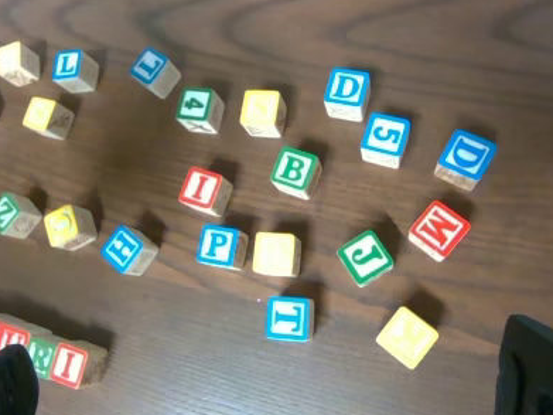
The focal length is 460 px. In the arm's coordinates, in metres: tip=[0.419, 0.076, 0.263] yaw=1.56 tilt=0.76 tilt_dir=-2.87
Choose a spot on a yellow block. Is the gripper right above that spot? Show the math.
Yellow block: pixel (62, 230)
Where the gripper would land: (345, 349)
Gap right in the picture ~ -0.238 m
Gap up in the picture ~ 0.098 m
Picture right, in the arm's axes = (cos(yaw), sin(yaw)) = (cos(1.56), sin(1.56)) = (0.011, 1.000)
Picture up, in the arm's axes = (-sin(yaw), cos(yaw)) = (-1.000, 0.011)
Move = gap right * picture right + gap up * picture up = -0.238 * (0.011, 1.000) + 0.098 * (-1.000, 0.011) = (-0.101, -0.237) m
New position = tip + move = (0.419, 0.076) + (-0.101, -0.237) = (0.318, -0.161) m
Distance to move = sqrt((-0.101)**2 + (-0.237)**2) = 0.258 m
Lined up (within 0.02 m)? 0.258 >= 0.02, so no
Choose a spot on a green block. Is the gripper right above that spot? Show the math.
Green block: pixel (364, 257)
Where the gripper would land: (345, 349)
Gap right in the picture ~ 0.018 m
Gap up in the picture ~ 0.064 m
Picture right, in the arm's axes = (cos(yaw), sin(yaw)) = (cos(1.56), sin(1.56)) = (0.011, 1.000)
Picture up, in the arm's axes = (-sin(yaw), cos(yaw)) = (-1.000, 0.011)
Move = gap right * picture right + gap up * picture up = 0.018 * (0.011, 1.000) + 0.064 * (-1.000, 0.011) = (-0.064, 0.019) m
New position = tip + move = (0.419, 0.076) + (-0.064, 0.019) = (0.355, 0.095) m
Distance to move = sqrt((-0.064)**2 + 0.019**2) = 0.067 m
Lined up (within 0.02 m)? 0.067 >= 0.02, so no
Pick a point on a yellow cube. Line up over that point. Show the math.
Yellow cube: pixel (408, 336)
Where the gripper would land: (345, 349)
Gap right in the picture ~ 0.044 m
Gap up in the picture ~ 0.009 m
Picture right, in the arm's axes = (cos(yaw), sin(yaw)) = (cos(1.56), sin(1.56)) = (0.011, 1.000)
Picture up, in the arm's axes = (-sin(yaw), cos(yaw)) = (-1.000, 0.011)
Move = gap right * picture right + gap up * picture up = 0.044 * (0.011, 1.000) + 0.009 * (-1.000, 0.011) = (-0.009, 0.044) m
New position = tip + move = (0.419, 0.076) + (-0.009, 0.044) = (0.410, 0.120) m
Distance to move = sqrt((-0.009)**2 + 0.044**2) = 0.045 m
Lined up before moving (within 0.02 m)? 0.045 >= 0.02, so no
